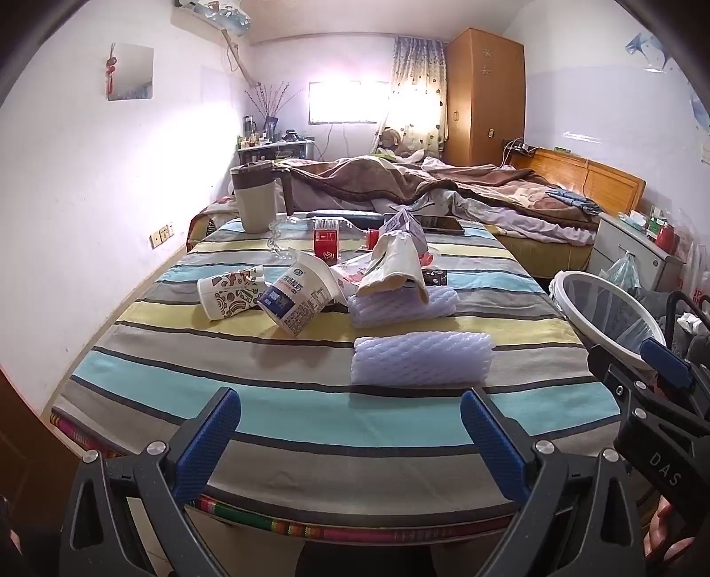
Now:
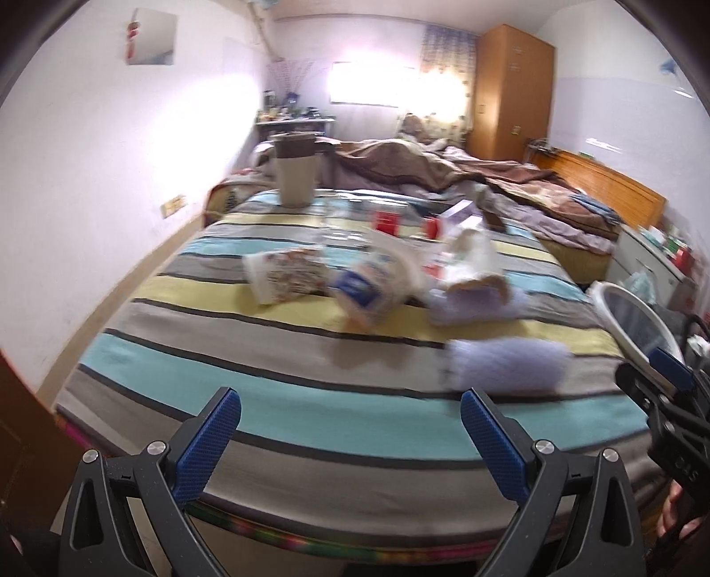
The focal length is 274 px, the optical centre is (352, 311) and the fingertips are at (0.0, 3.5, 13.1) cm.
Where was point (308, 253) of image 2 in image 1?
[249, 274]
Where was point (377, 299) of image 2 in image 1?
[293, 308]
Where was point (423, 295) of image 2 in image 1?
[346, 302]
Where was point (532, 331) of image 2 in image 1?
[464, 326]
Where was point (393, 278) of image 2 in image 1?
[303, 288]
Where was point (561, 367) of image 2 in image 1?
[486, 359]
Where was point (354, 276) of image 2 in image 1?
[275, 290]
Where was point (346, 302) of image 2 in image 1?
[269, 313]
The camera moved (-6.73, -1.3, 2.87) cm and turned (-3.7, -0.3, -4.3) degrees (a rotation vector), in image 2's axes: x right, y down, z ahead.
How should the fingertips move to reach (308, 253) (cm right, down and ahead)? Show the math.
Match in image 1: (249, 274)
Lens distortion: too large to triangulate
Depth ≈ 25.4 cm
Right of the camera ≈ -4.2 cm
Down from the camera ≈ -5.5 cm
From the fingertips = (right, down, depth) - fingertips = (-4.2, -5.5, 25.4) - (0.0, 3.5, 13.1) = (-4.2, -9.0, 12.3) cm
Would the fingertips close on that exact spot? no
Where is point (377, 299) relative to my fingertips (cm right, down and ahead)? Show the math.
Match in image 1: (293, 308)
Lens distortion: small
Without the rotation = (293, 308) rotated by (3.7, 0.3, 4.3) degrees = (295, 286)
Parallax in x = 295 - 377 = -82 px
Pixels from centre = 295 - 352 = -57 px
Depth = (focal length · move right - pixels from centre · move ahead) / parallax = (274 · (-6.73) - (-57) · 2.87) / (-82) = (-1844.02 - (-163.59)) / (-82) = -1680.43 / (-82) = 20.5 cm
Right of the camera = (x - centre x) · depth / focal length = (377 - 352) · 20.5 / 274 = 1.9 cm
Down from the camera = (y - centre y) · depth / focal length = (299 - 311) · 20.5 / 274 = -0.9 cm
From the fingertips = (right, down, depth) - fingertips = (1.9, -0.9, 20.5) - (0.0, 3.5, 13.1) = (1.9, -4.4, 7.4) cm
Would the fingertips close on that exact spot? no
